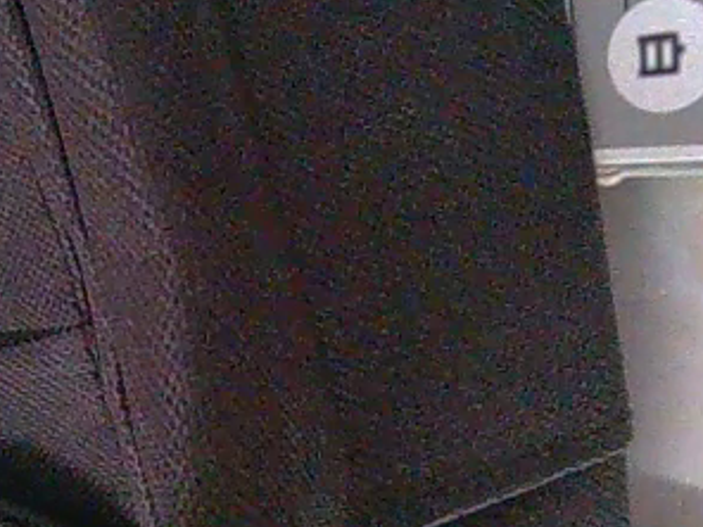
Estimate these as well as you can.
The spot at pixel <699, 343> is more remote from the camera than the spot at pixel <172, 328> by 7.3 cm.
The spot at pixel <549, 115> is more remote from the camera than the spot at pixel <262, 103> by 2.0 cm.
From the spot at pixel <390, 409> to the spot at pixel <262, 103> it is 3.8 cm.
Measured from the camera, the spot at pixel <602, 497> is 13.1 cm away.
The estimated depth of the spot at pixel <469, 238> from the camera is 11.7 cm.
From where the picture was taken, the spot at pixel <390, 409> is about 11.0 cm away.
